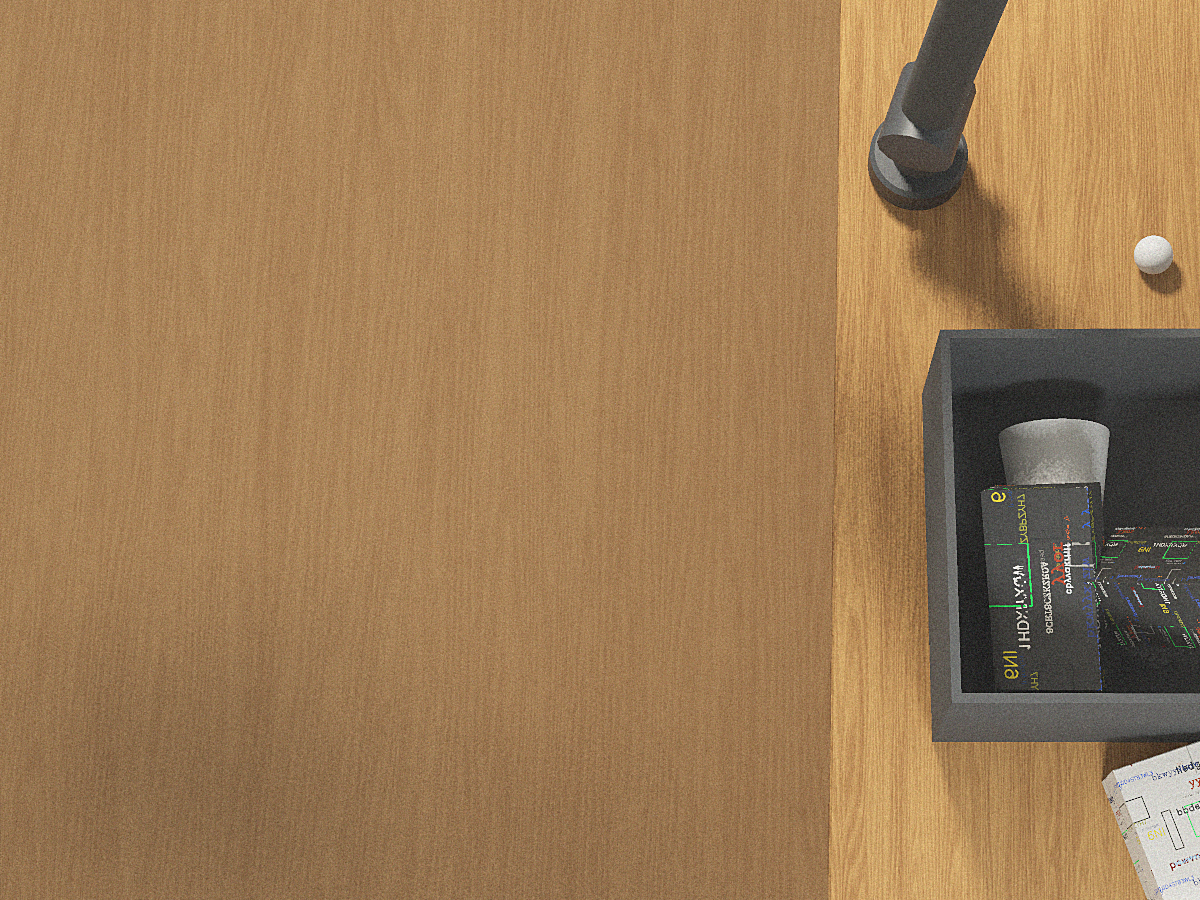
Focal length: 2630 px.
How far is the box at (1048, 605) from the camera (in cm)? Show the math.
Physical span ~ 16.5 cm
Edge pixels: (1040, 484), (1055, 690)
Span in the image = sqrt((1055 - 1040)**2 + (690 - 484)**2) = 207 px
Depth = focal length * physical span / span in the image = 2630 * 16.5 / 207 = 209.6 cm
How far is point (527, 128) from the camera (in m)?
3.208
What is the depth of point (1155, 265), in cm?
224.6
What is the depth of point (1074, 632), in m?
2.088
